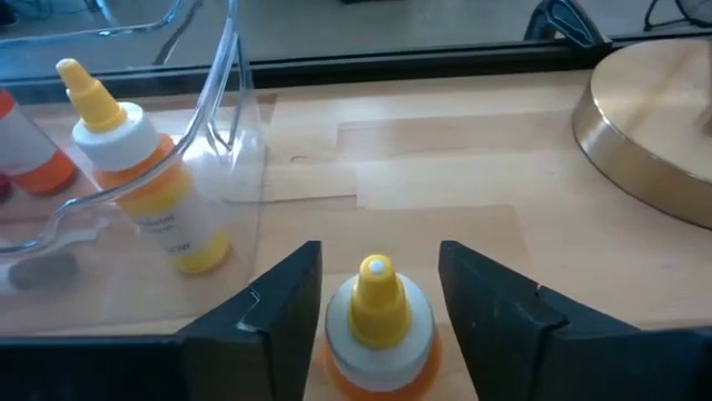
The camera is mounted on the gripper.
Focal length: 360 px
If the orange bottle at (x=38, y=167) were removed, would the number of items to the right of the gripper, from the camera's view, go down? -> No
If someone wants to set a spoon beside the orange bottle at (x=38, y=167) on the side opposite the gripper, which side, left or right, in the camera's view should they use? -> Left
